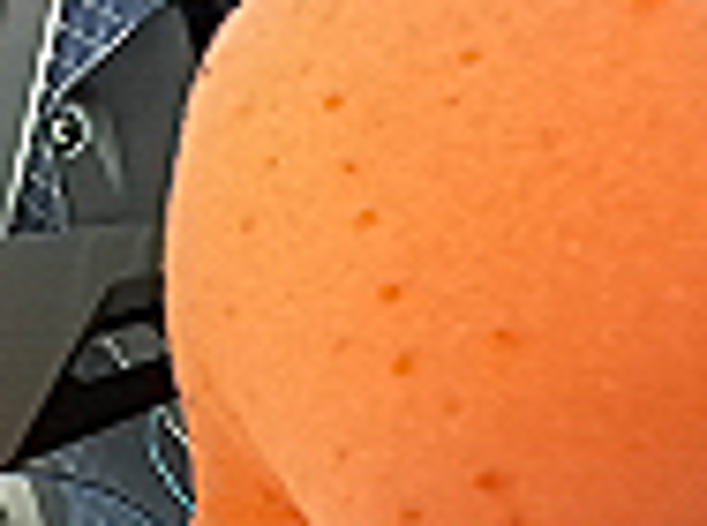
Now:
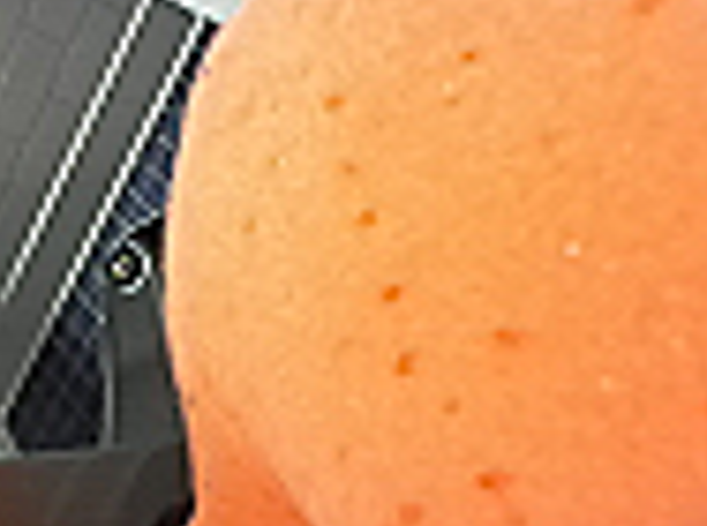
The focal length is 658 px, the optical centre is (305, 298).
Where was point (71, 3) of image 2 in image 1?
out of view
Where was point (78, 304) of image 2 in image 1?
[34, 186]
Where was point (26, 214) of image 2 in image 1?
out of view
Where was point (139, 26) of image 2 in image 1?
out of view
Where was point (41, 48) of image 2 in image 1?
out of view
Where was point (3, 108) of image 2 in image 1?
out of view
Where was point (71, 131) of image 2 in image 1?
out of view
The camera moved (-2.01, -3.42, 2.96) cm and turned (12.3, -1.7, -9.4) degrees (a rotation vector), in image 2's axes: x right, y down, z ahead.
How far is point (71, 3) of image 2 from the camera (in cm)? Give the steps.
In image 1: out of view, so can't triangulate
Estimated depth: about 111.3 cm
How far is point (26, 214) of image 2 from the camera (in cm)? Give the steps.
In image 1: out of view, so can't triangulate
Estimated depth: about 119.1 cm
